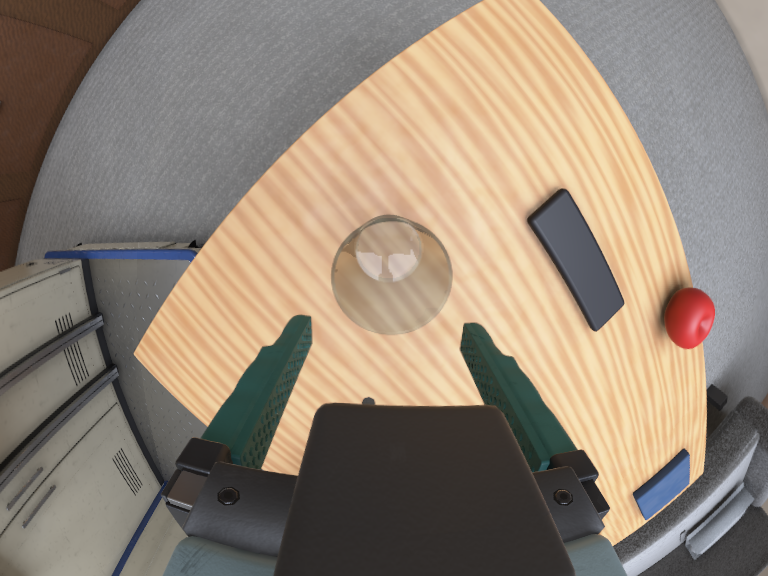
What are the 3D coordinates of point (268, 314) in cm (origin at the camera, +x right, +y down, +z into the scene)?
(-10.9, 2.5, 28.2)

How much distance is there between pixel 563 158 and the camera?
23.9 cm

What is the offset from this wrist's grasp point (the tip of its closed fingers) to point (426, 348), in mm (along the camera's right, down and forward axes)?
(38, 33, 126)

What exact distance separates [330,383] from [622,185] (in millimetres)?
362

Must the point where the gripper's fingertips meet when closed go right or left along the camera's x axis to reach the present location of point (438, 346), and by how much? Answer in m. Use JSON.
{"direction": "right", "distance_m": 0.050}

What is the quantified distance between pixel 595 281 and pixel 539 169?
121mm

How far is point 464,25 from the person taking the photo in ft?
0.665

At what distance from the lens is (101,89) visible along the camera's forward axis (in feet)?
1.674

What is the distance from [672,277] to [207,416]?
1.967ft

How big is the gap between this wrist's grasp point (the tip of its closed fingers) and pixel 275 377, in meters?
0.074

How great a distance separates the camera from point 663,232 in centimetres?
25.7

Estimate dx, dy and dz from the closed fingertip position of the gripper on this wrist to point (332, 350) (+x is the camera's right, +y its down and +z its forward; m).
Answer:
(-0.051, 0.035, 0.127)

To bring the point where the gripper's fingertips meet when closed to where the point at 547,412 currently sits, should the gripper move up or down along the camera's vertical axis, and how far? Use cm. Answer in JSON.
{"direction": "down", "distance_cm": 1.7}

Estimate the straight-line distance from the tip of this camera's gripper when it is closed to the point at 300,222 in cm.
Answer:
14.1

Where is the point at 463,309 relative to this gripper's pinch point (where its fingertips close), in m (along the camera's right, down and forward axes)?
(0.071, -0.005, 0.115)

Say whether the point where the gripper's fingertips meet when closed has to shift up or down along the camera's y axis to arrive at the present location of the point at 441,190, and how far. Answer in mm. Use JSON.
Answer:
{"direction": "up", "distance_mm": 105}

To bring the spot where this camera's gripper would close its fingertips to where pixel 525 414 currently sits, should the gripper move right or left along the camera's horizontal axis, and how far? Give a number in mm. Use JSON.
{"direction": "right", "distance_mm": 45}

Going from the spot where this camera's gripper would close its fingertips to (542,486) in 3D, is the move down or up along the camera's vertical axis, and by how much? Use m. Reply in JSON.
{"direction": "down", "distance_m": 0.018}

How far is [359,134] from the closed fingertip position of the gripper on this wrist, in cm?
16.6

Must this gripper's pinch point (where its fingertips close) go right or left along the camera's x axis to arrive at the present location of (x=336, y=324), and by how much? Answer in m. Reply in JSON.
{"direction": "left", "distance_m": 0.045}
